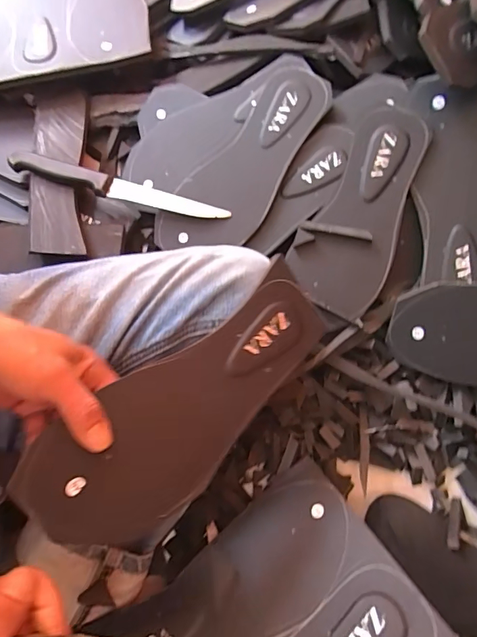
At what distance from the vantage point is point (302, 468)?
411 mm

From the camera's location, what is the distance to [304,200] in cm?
46.4

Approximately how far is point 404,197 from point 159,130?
0.298 meters

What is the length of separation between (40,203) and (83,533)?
1.177 ft

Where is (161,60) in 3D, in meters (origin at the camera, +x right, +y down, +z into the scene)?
(-0.104, -0.345, 0.558)

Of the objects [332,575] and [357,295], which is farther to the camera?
[357,295]

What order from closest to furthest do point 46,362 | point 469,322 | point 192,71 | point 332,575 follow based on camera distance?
1. point 46,362
2. point 332,575
3. point 469,322
4. point 192,71

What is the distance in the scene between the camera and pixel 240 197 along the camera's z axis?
18.42 inches

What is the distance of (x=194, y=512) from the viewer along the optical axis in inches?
16.33

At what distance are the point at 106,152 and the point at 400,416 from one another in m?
0.477

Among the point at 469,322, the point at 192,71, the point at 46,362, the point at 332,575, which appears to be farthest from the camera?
the point at 192,71

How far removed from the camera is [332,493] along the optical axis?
0.386 m

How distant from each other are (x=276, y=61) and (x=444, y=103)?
187mm

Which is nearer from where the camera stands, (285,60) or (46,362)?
(46,362)

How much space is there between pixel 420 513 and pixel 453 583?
57mm

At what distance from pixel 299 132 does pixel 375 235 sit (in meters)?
0.144

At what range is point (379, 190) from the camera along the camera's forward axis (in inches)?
17.14

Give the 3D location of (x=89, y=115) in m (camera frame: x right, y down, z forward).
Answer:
(-0.192, -0.262, 0.538)

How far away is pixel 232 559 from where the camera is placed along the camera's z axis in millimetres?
368

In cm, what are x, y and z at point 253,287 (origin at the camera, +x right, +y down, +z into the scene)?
(1.2, -2.6, 35.3)

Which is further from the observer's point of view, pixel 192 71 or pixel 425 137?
pixel 192 71

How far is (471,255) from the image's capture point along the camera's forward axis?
0.420m

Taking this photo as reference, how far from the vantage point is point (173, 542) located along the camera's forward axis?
41.7 centimetres
